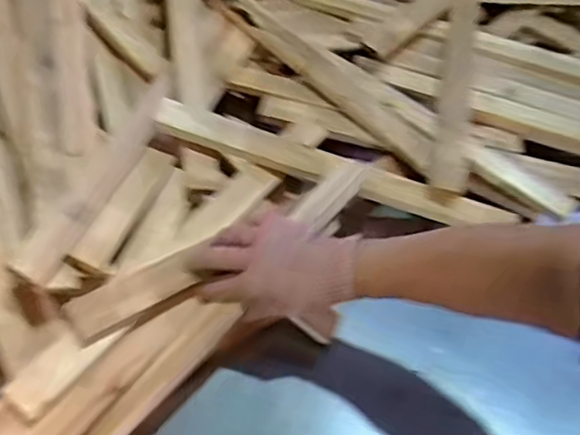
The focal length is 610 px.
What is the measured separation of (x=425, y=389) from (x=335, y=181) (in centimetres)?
27.5

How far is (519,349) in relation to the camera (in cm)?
75.5

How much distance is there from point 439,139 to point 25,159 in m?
0.556

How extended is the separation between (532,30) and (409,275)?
707mm

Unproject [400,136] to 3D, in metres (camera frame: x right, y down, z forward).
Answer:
(0.157, -0.114, 0.866)

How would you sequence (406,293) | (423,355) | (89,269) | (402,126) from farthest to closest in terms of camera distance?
(402,126)
(423,355)
(89,269)
(406,293)

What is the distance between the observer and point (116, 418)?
63.7 cm

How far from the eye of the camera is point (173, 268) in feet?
2.145

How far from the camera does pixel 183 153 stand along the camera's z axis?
2.500ft

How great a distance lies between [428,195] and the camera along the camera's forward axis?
818 mm

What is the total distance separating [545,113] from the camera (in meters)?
0.936

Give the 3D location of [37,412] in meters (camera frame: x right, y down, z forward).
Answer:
(-0.239, 0.184, 0.566)

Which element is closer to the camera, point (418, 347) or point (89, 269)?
point (89, 269)

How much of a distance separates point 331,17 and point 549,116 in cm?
39.9

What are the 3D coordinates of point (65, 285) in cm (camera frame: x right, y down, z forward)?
(-24.7, 7.5, 66.0)

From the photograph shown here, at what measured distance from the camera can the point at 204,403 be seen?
0.698 m

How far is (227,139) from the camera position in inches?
29.76

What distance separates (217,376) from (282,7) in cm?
66.4

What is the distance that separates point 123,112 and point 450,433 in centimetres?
60.5

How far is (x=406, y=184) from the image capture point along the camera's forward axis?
0.819 meters

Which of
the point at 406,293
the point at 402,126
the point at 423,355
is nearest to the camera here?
the point at 406,293

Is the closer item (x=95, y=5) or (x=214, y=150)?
(x=214, y=150)

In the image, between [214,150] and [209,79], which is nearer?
[214,150]
